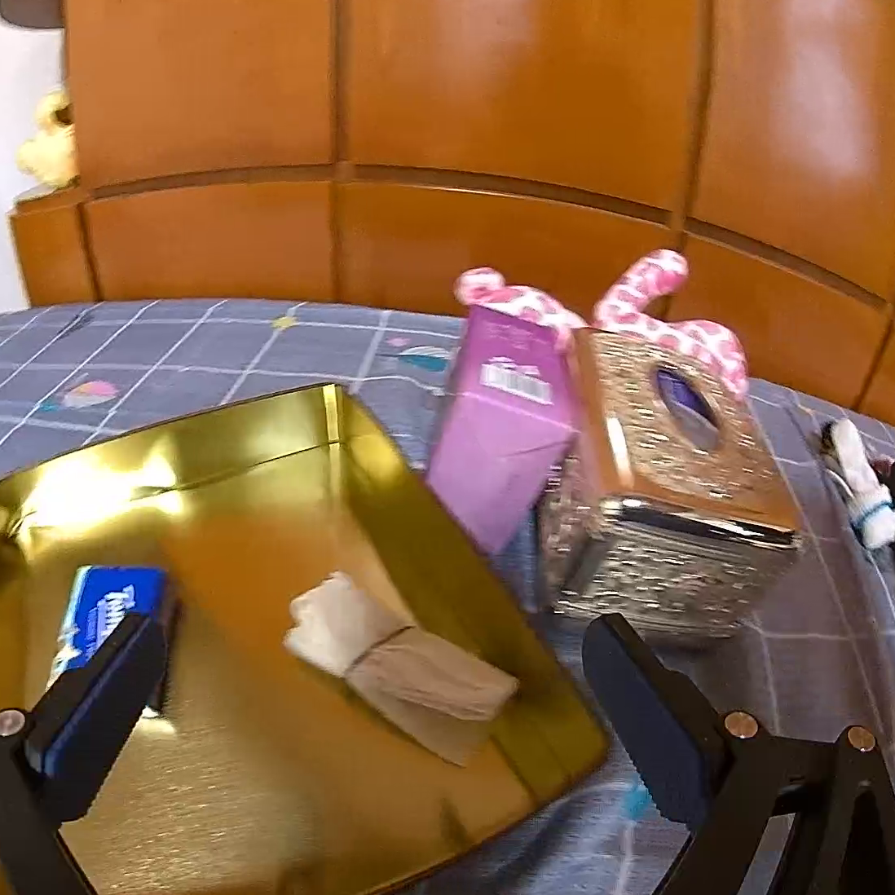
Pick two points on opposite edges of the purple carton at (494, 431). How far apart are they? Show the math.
Actual span ≈ 6.8 cm
Endpoints: (442, 417), (566, 452)
Apparent span = √((566 - 442)² + (452 - 417)²) = 129 px
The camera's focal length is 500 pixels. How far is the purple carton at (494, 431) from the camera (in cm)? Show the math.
Depth = focal length · actual span / apparent span = 500 · 6.8 / 129 = 26.4 cm
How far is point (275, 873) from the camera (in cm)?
15.9
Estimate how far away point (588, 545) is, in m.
0.206
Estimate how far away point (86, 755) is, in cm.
6.5
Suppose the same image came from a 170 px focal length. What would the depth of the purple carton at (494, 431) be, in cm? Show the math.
Depth = focal length · actual span / apparent span = 170 · 6.8 / 129 = 9.0 cm
